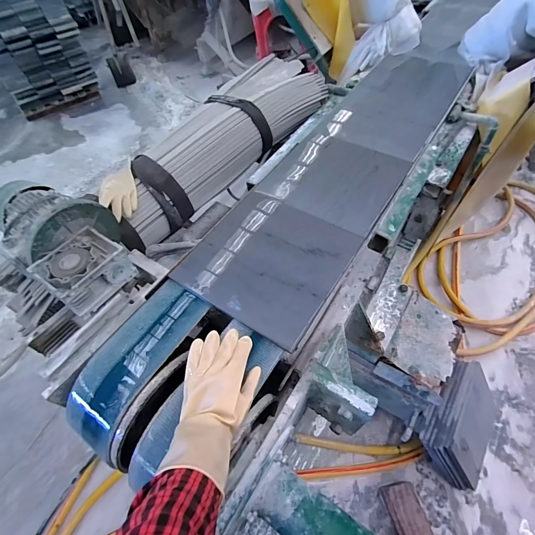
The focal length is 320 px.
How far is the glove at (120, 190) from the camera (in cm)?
91.7
